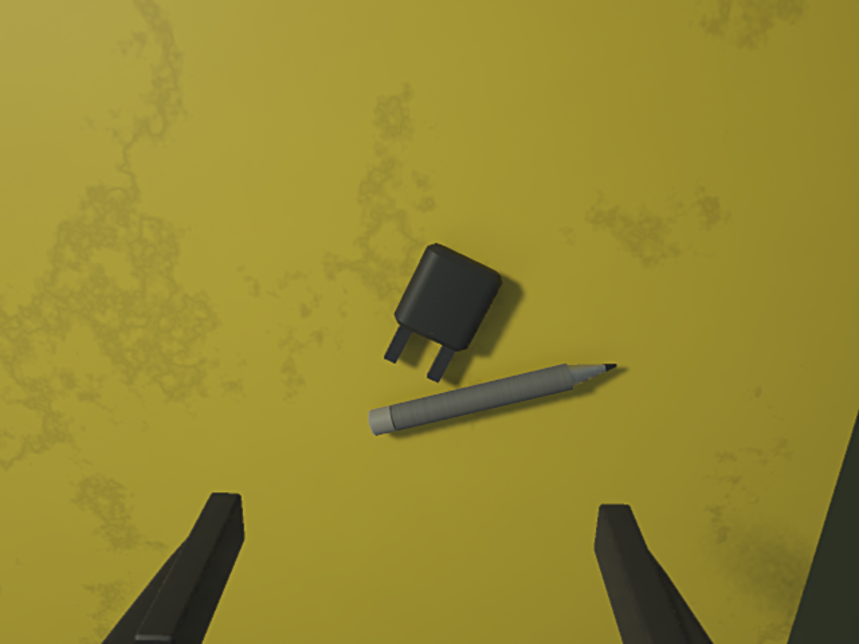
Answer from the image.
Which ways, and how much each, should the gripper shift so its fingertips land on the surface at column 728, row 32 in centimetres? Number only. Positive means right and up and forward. (12.1, 10.6, 18.1)
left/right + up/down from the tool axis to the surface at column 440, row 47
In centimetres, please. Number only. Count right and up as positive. (0.4, 10.1)
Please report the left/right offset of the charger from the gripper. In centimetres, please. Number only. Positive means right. 0.6
